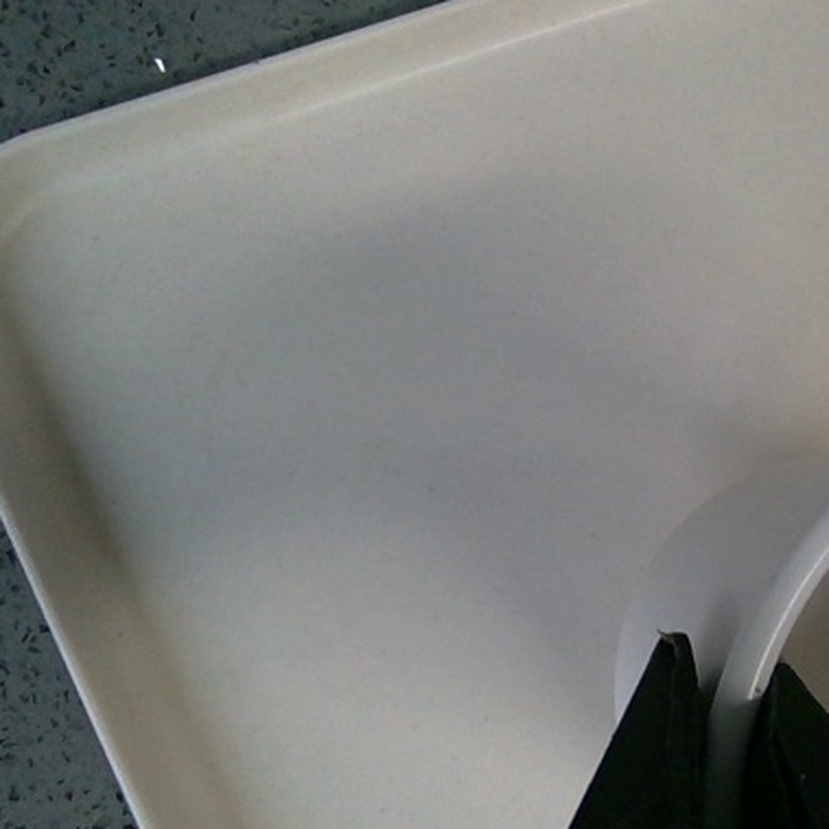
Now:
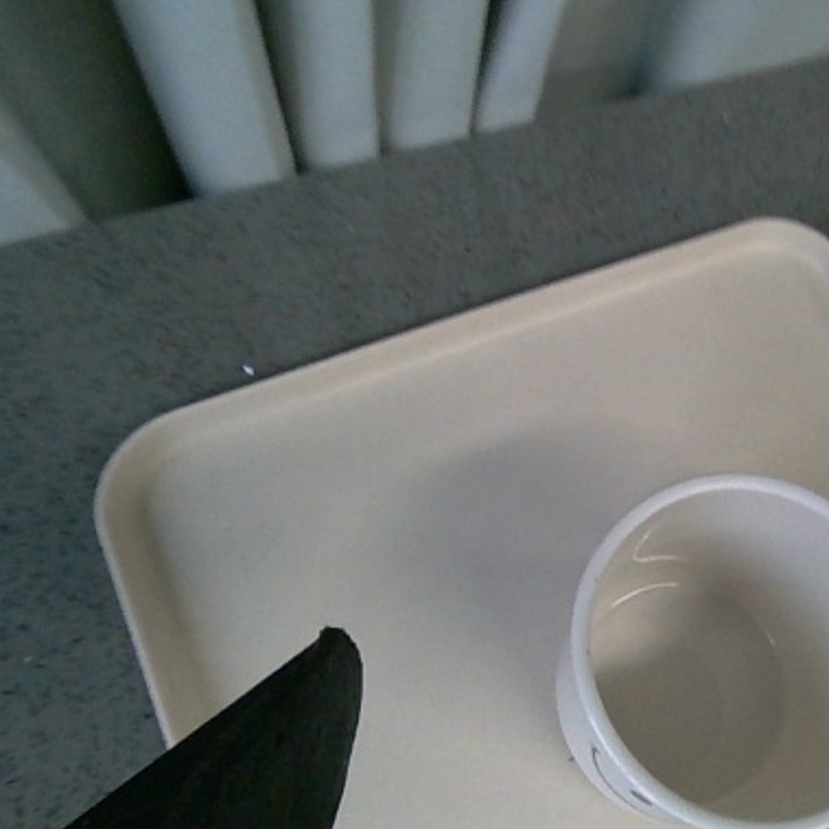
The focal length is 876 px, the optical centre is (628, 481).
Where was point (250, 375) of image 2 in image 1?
[164, 74]
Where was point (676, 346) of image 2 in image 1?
out of view
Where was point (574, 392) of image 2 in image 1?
[686, 129]
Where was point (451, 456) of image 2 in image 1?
[497, 227]
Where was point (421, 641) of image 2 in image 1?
[457, 524]
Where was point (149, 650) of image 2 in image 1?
[30, 542]
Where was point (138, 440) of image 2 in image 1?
out of view
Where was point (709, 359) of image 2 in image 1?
out of view
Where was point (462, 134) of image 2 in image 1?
out of view
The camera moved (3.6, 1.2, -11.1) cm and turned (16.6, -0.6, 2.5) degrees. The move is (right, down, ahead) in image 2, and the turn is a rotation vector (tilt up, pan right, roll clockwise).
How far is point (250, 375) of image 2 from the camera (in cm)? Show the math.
Same point in image 1: (164, 74)
Lens distortion: small
Corrected for the turn = (164, 74) rotated by (-16.6, 0.6, -2.5) degrees = (202, 372)
Parallax in x = 202 - 250 = -48 px
Pixels from centre = 202 - 628 = -426 px
Depth = (focal length · move right - pixels from centre · move ahead) / parallax = (876 · 3.6 - (-426) · (-11.1)) / (-48) = (3153.6 - 4728.6) / (-48) = -1575 / (-48) = 32.8 cm
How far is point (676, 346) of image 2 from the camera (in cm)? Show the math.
Same point in image 1: out of view, so can't triangulate
Depth by eye ≈ 36.2 cm
